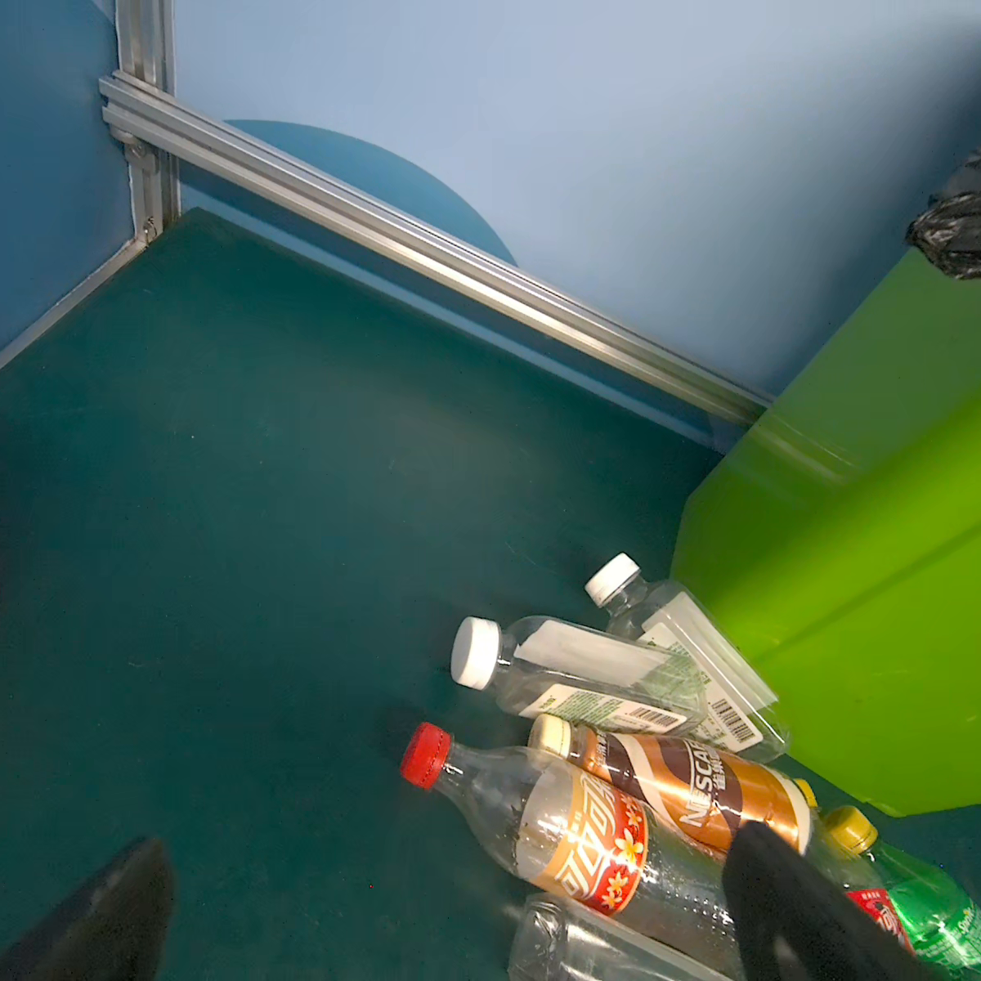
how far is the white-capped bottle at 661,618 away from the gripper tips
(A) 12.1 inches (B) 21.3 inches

A

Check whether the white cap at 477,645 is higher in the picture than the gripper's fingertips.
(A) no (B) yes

B

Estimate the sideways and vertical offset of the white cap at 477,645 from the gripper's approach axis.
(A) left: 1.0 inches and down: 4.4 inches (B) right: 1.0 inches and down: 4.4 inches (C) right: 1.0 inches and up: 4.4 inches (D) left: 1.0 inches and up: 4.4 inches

B

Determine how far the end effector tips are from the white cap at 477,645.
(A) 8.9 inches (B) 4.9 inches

A

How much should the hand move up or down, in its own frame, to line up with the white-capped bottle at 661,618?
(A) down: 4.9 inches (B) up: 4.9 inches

A

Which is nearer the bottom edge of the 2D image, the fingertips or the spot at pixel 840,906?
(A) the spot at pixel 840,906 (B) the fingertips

A

